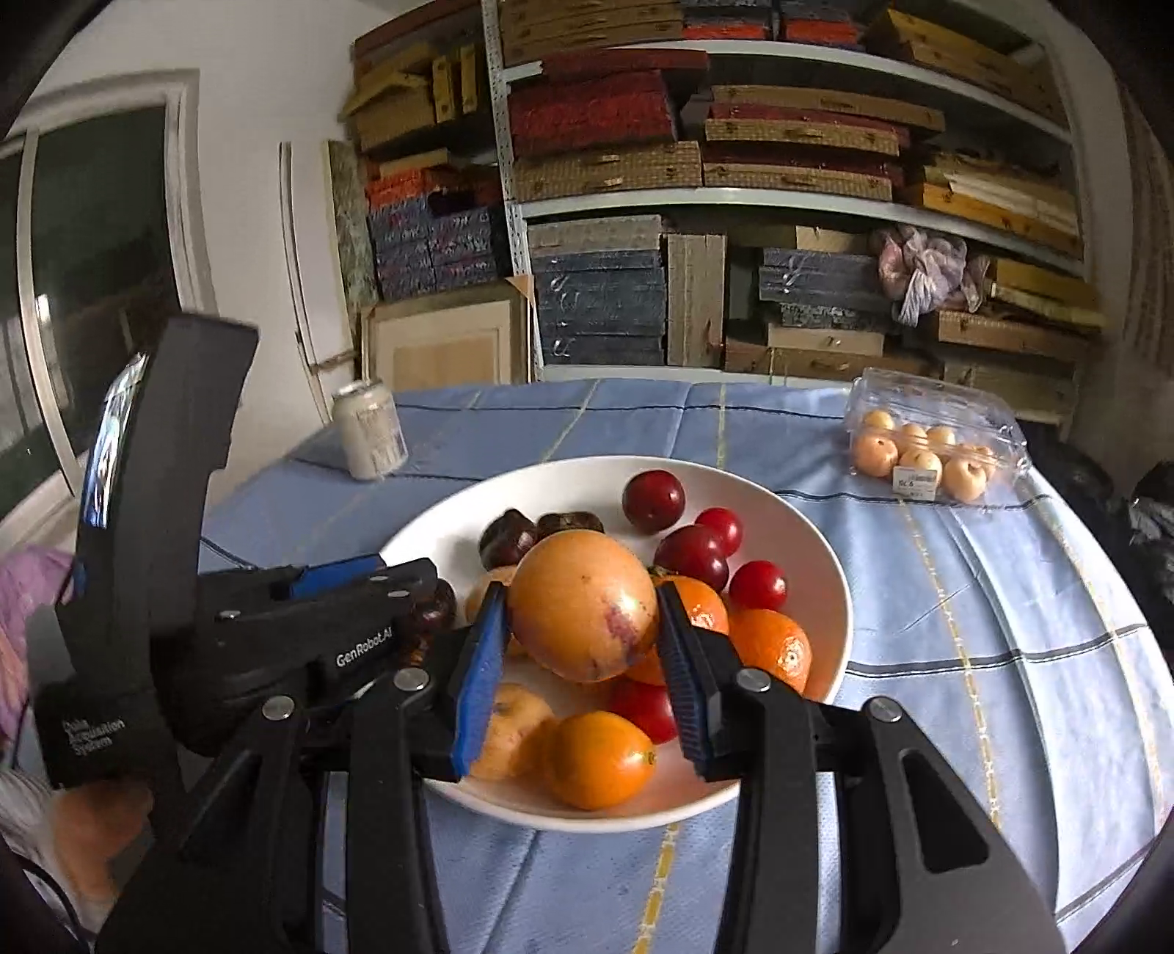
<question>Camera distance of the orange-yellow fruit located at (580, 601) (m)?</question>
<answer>Looks like 0.104 m.</answer>
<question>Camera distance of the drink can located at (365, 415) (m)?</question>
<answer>Looks like 0.379 m.</answer>
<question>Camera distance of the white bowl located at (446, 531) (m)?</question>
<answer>Looks like 0.284 m.</answer>
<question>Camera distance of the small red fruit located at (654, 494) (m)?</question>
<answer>Looks like 0.274 m.</answer>
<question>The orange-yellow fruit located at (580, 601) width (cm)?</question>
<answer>The orange-yellow fruit located at (580, 601): about 3.9 cm.</answer>
